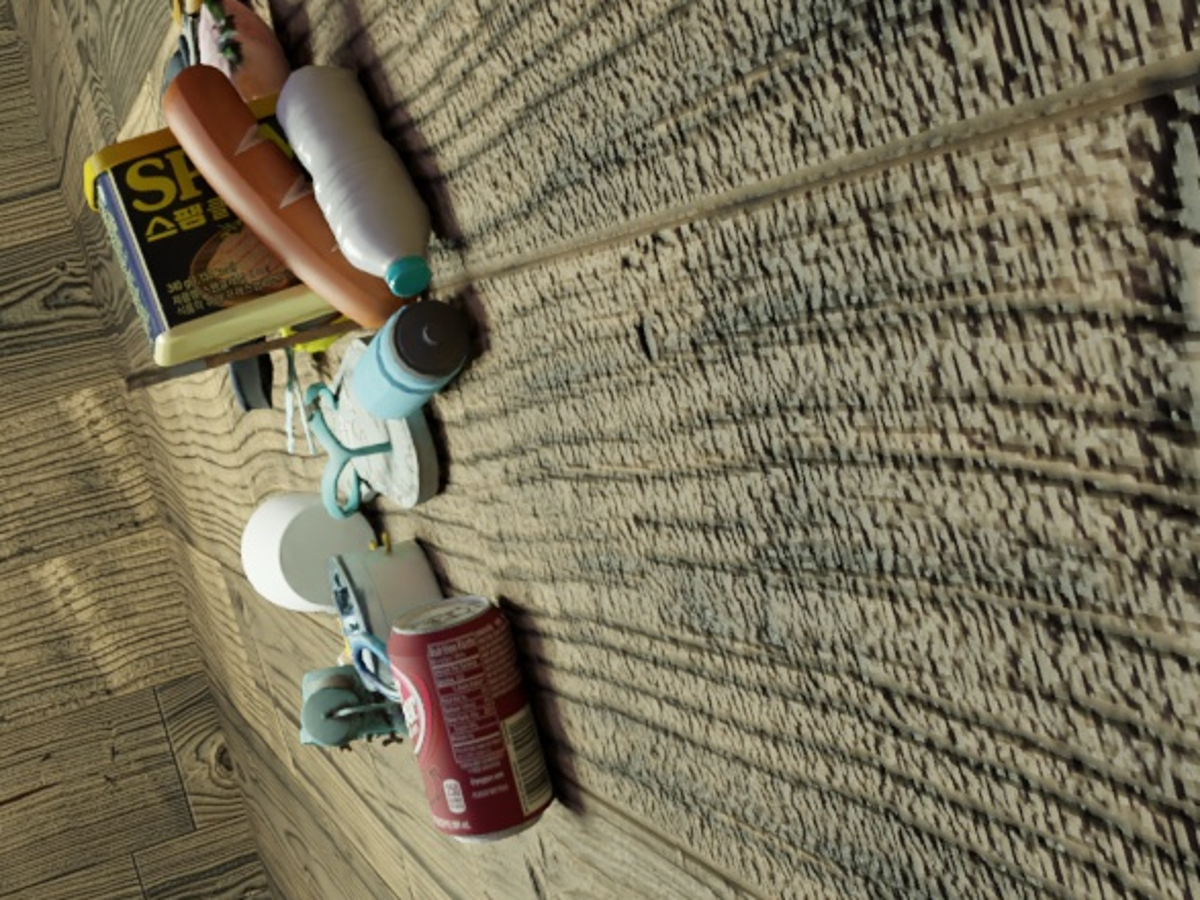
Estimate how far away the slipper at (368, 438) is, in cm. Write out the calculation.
Opposite edges: (361, 344), (401, 508)
Real size across the view ≈ 9.8 cm
Size in pixels = √((401 - 361)² + (508 - 344)²) = 169 px
Focal length ≈ 1880 px
Distance from the camera = focal length × real size / size in pixels = 1880 × 9.8 / 169 = 109.0 cm
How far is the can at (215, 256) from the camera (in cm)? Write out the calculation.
Opposite edges: (158, 131), (248, 345)
Real size across the view ≈ 12.2 cm
Size in pixels = √((248 - 158)² + (345 - 131)²) = 232 px
Distance from the camera = focal length × real size / size in pixels = 1880 × 12.2 / 232 = 98.9 cm
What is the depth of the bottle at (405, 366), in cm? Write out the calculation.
Opposite edges: (362, 409), (462, 309)
Real size across the view ≈ 6.8 cm
Size in pixels = √((462 - 362)² + (409 - 309)²) = 141 px
Distance from the camera = focal length × real size / size in pixels = 1880 × 6.8 / 141 = 90.7 cm
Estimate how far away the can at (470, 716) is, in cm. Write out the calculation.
Opposite edges: (439, 601), (502, 836)
Real size across the view ≈ 12.3 cm
Size in pixels = √((502 - 439)² + (836 - 601)²) = 243 px
Distance from the camera = focal length × real size / size in pixels = 1880 × 12.3 / 243 = 95.2 cm
